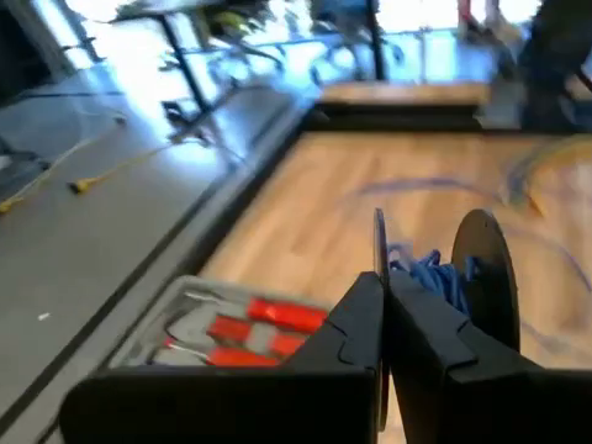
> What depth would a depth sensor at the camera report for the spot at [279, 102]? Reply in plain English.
The camera sees the spot at [279, 102] at a depth of 10 feet.
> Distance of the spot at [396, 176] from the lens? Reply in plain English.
From the look of it, the spot at [396, 176] is 2 feet from the camera.
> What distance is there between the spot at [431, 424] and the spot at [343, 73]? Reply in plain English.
Straight-line distance, the spot at [431, 424] to the spot at [343, 73]: 11 feet.
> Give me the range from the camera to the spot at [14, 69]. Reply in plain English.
The photo places the spot at [14, 69] at a depth of 13 feet.
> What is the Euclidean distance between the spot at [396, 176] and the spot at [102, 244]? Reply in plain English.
As the crow flies, the spot at [396, 176] to the spot at [102, 244] is 6 feet.
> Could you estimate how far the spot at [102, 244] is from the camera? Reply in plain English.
The spot at [102, 244] sits 7 feet from the camera.
